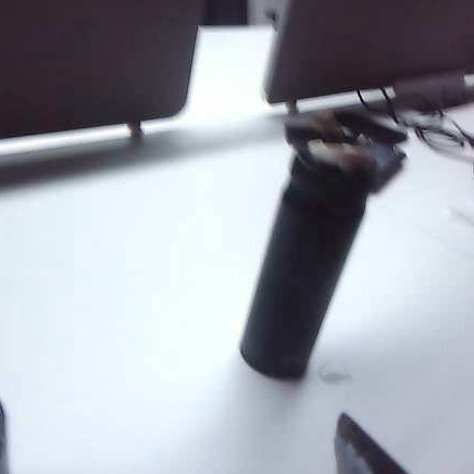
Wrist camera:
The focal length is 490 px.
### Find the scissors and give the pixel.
I can't spot any scissors.

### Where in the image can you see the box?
I can't see the box here.

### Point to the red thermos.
I can't tell, because I don't see any red thermos.

